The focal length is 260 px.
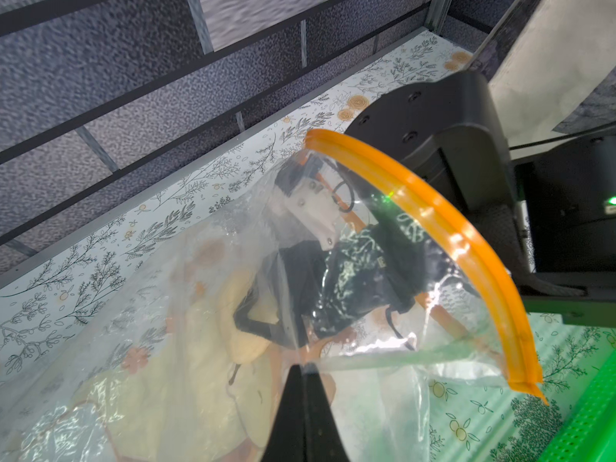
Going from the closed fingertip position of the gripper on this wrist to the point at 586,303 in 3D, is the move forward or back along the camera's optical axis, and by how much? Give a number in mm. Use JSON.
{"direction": "forward", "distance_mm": 21}

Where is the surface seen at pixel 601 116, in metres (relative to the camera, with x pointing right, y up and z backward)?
(0.322, 0.118, -0.296)

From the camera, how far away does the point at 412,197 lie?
0.284 ft

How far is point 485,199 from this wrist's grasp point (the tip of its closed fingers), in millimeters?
103

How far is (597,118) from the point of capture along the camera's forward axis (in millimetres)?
298

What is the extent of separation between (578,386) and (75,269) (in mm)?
588

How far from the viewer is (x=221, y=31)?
34.6 cm

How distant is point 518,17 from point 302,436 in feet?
1.66

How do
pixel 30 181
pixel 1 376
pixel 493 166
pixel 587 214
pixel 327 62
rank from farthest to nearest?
pixel 327 62
pixel 30 181
pixel 1 376
pixel 587 214
pixel 493 166

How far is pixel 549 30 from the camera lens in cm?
26.7

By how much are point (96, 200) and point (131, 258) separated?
0.379 ft

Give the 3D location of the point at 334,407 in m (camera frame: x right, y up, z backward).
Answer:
(0.022, -0.137, -0.218)

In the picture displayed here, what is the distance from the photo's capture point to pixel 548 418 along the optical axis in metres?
0.26

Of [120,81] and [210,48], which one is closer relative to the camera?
[120,81]

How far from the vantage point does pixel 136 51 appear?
294 millimetres

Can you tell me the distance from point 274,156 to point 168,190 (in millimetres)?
169

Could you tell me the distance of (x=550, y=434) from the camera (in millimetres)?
258

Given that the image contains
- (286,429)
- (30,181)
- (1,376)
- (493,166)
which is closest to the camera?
(286,429)

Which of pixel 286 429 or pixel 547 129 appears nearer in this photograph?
pixel 286 429

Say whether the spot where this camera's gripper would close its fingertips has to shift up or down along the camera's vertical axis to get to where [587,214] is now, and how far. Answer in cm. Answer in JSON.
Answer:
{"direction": "up", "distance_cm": 5.8}

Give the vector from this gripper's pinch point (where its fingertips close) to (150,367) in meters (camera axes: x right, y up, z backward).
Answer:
(-0.150, -0.073, -0.151)

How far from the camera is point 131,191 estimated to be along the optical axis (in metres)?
0.40

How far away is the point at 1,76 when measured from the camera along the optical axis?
0.23m

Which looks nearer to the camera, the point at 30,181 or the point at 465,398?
the point at 465,398

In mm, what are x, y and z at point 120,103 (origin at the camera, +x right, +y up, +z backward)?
(-235, 150, -315)

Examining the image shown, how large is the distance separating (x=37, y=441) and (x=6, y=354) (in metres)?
0.10

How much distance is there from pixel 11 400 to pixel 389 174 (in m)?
0.42
